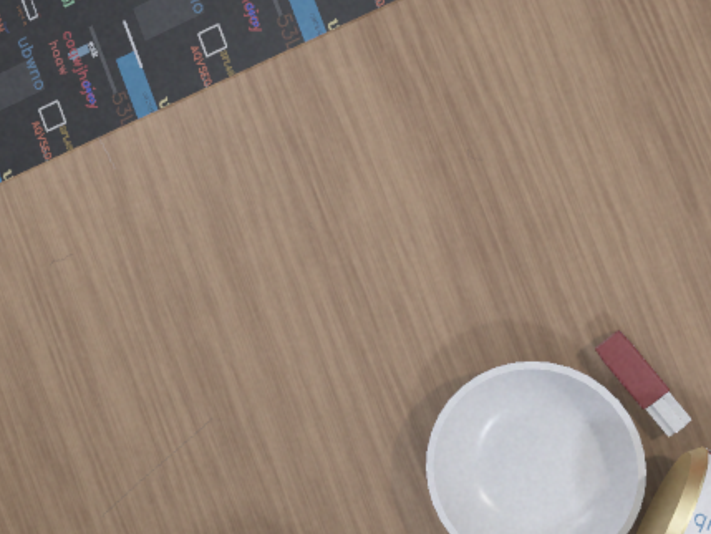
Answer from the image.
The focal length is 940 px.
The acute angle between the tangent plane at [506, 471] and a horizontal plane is 0 deg.
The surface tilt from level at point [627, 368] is 1 deg.
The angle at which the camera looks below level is 76 deg.
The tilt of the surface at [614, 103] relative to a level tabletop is 0 deg.
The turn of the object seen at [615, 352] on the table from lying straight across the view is 50 deg.
